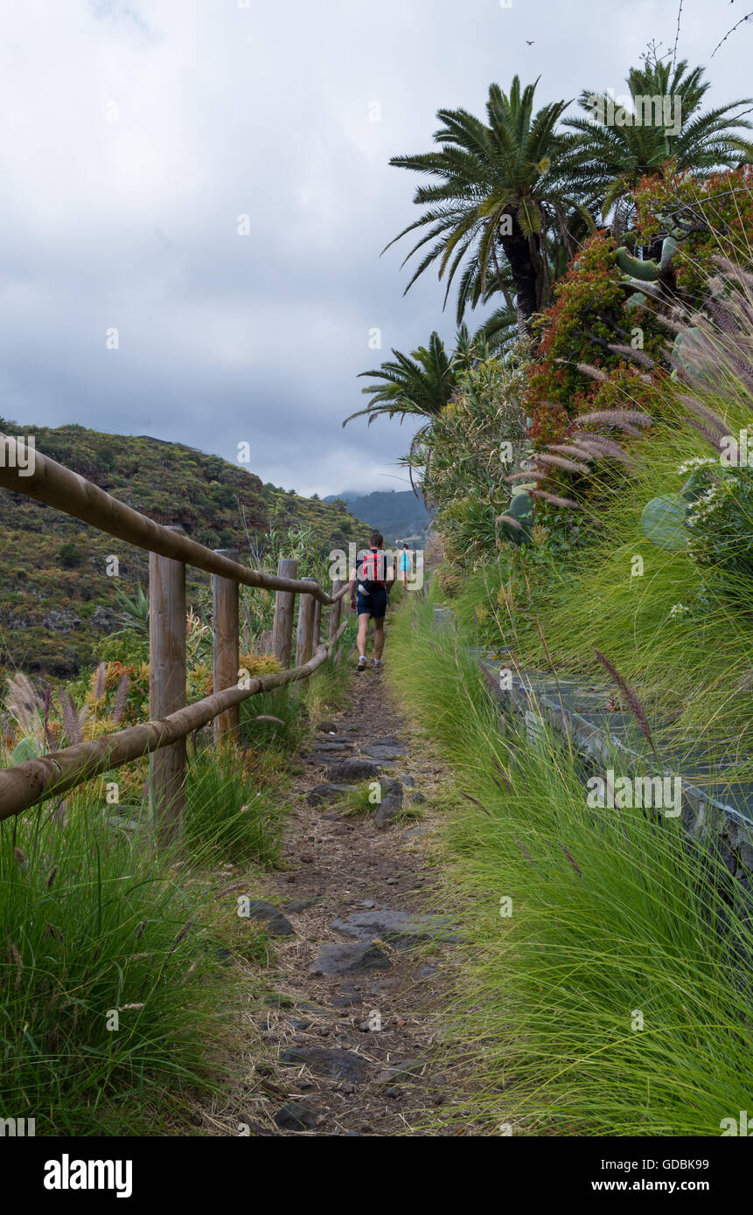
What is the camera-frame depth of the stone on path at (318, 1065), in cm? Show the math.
Edges: (280, 1053), (367, 1070)
True size across the view ≈ 25.2 cm
Apparent size = sqrt((367 - 280)^2 + (1070 - 1053)^2) = 89 px
Focal length ≈ 790 px
Distance from the camera = focal length * true size / apparent size = 790 * 25.2 / 89 = 223.7 cm
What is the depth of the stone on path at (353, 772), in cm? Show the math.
Edges: (327, 771), (379, 771)
True size across the view ≈ 35.8 cm
Apparent size = 379 - 327 = 52 px
Distance from the camera = focal length * true size / apparent size = 790 * 35.8 / 52 = 543.9 cm
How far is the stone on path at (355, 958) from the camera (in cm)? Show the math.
Edges: (311, 965), (389, 959)
True size across the view ≈ 29.1 cm
Apparent size = sqrt((389 - 311)^2 + (965 - 959)^2) = 78 px
Distance from the camera = focal length * true size / apparent size = 790 * 29.1 / 78 = 294.7 cm
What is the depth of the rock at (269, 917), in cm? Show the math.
Edges: (250, 900), (293, 933)
True size across the view ≈ 21.5 cm
Apparent size = sqrt((293 - 250)^2 + (933 - 900)^2) = 54 px
Distance from the camera = focal length * true size / apparent size = 790 * 21.5 / 54 = 314.5 cm
